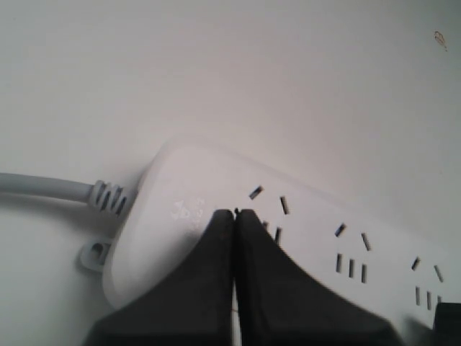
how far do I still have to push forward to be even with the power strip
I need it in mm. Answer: 34
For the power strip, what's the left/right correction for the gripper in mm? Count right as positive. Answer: +68
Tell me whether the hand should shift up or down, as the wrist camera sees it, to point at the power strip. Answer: down
